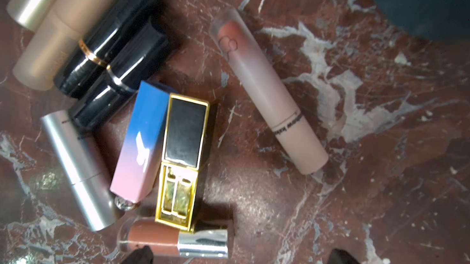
[request] If the brown-and-silver lipstick @ (171, 238) is the target, is a leftward correction in the camera view the wrong move?
[reply] no
[request] Using screen coordinates where y increases downward, is the dy needed to move a cursor from the brown-and-silver lipstick @ (171, 238) to the gold square lipstick @ (183, 161) negative or positive?
[reply] negative
